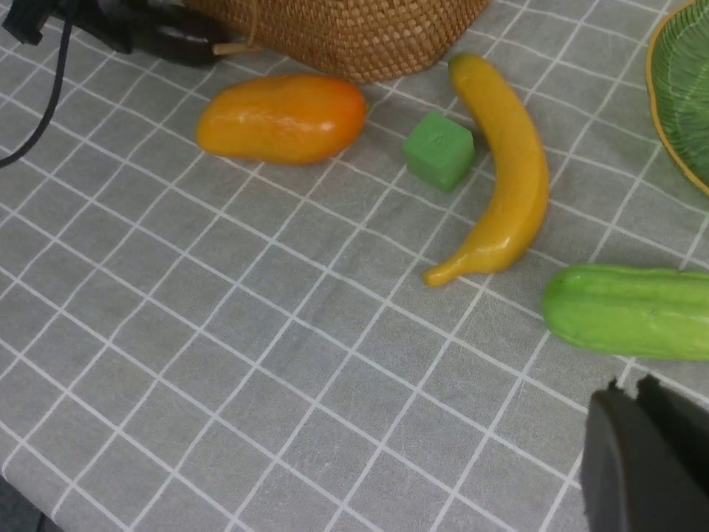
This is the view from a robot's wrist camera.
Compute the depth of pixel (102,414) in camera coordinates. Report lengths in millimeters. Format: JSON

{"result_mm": 422}

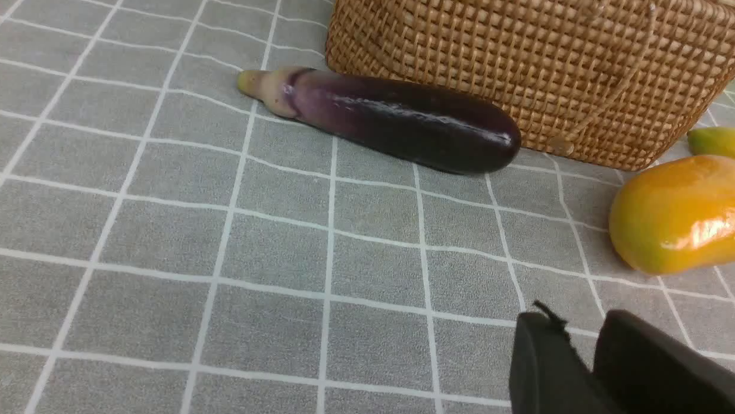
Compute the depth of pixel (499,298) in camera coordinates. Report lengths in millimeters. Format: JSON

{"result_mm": 274}

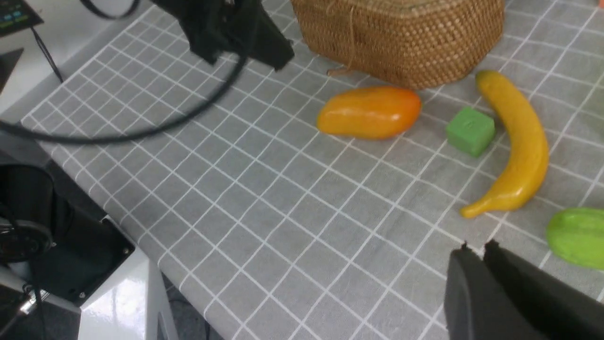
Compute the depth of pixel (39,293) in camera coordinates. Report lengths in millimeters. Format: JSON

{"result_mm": 453}

